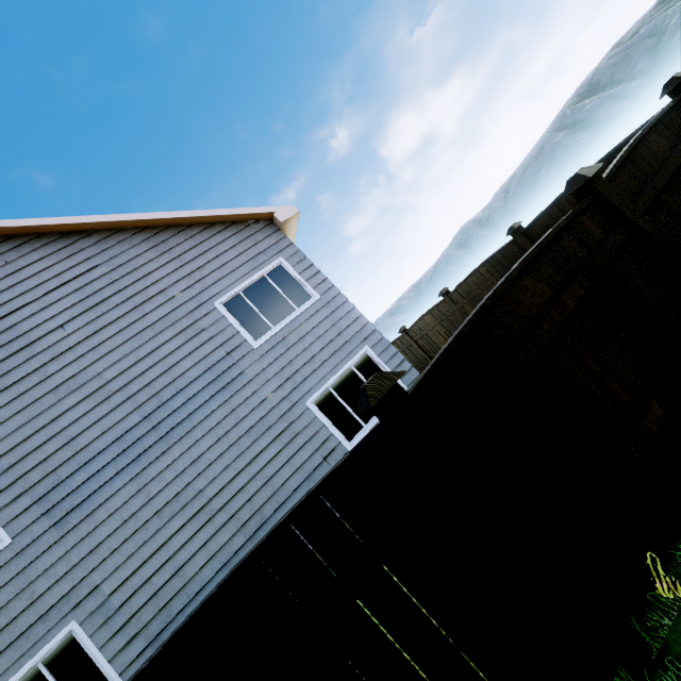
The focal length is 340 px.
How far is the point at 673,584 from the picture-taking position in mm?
2162

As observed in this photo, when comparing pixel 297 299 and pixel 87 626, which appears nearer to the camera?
pixel 87 626

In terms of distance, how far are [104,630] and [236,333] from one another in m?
5.40

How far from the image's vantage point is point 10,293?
669 centimetres

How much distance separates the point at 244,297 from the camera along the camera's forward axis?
7.81 m

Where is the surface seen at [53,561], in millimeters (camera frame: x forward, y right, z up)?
(5547, -4672, -3597)

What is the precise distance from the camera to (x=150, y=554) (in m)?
5.86

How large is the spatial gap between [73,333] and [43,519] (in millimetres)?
3312

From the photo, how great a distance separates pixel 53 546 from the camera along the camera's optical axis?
5.62 meters

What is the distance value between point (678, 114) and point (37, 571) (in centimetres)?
1131

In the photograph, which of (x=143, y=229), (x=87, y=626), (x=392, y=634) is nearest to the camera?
(x=392, y=634)

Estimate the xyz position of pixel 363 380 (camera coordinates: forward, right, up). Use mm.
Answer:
(7828, 526, -917)

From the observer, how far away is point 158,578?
19.0 ft

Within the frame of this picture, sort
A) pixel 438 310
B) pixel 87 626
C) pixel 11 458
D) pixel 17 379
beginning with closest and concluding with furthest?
pixel 87 626 < pixel 11 458 < pixel 17 379 < pixel 438 310

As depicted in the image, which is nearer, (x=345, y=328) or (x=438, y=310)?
(x=345, y=328)

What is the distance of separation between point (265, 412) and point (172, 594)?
334 cm

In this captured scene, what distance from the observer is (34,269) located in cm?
693

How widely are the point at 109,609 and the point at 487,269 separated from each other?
398 inches

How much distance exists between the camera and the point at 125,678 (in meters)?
5.30

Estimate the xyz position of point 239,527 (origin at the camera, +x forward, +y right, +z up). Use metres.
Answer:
(6.29, -1.86, -3.45)

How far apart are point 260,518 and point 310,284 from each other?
5.12 meters

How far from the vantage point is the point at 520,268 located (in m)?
2.78

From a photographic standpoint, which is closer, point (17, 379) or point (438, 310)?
point (17, 379)
